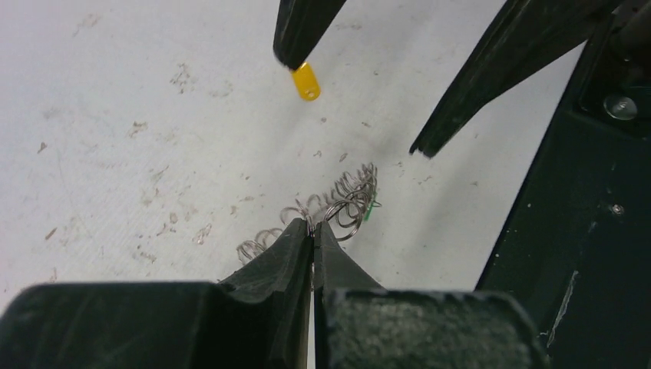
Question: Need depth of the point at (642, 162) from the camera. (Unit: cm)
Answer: 31.3 cm, roughly.

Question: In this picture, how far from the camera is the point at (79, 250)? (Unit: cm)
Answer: Estimated at 29.4 cm.

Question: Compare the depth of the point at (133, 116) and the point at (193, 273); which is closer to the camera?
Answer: The closer one is the point at (193, 273).

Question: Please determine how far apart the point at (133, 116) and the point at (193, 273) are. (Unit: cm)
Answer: About 17.5 cm apart.

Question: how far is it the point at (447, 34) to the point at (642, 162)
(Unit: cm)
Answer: The distance is about 22.6 cm.

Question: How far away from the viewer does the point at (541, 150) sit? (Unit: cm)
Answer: Approximately 31.9 cm.

